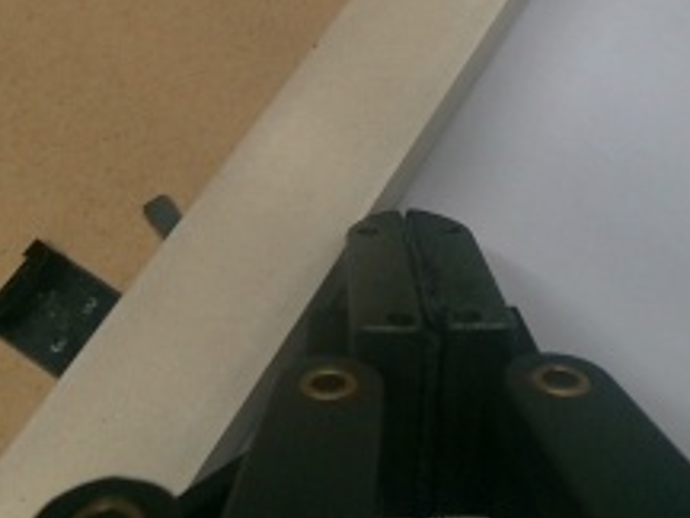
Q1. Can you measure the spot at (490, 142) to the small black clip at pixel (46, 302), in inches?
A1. 3.1

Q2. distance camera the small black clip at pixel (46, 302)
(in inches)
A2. 3.8

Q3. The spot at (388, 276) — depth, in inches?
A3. 3.3

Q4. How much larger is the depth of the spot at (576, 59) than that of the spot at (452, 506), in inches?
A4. 2.0

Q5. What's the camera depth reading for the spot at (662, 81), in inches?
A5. 5.1

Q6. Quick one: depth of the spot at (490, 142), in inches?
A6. 4.9

